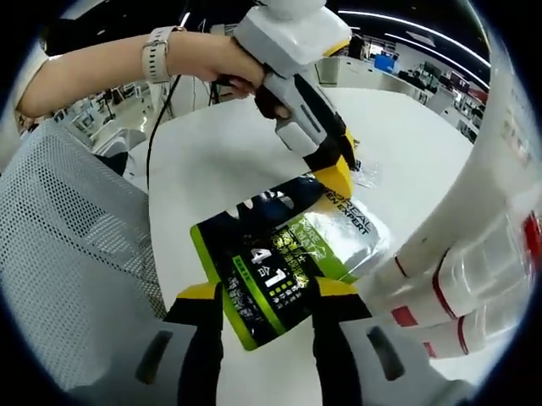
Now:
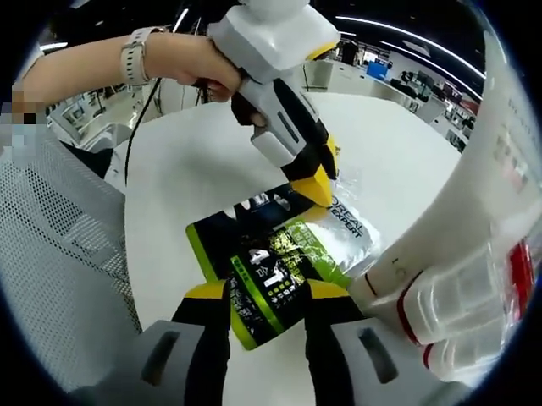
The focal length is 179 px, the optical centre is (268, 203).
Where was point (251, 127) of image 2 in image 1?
[273, 120]
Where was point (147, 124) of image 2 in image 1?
[167, 123]
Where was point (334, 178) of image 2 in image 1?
[353, 168]
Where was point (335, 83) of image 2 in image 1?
[344, 78]
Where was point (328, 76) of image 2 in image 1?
[336, 71]
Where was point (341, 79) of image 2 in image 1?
[349, 74]
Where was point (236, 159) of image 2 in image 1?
[260, 154]
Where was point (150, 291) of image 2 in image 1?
[179, 287]
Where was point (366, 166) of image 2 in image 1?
[384, 157]
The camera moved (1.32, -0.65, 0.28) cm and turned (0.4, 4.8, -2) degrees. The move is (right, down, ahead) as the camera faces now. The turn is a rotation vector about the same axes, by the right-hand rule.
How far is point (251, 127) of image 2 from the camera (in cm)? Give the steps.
Same point in image 1: (273, 120)
Lens distortion: too large to triangulate
Depth: about 27.4 cm
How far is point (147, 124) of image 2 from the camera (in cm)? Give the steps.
Same point in image 1: (167, 123)
Lens distortion: too large to triangulate
Depth: about 28.8 cm
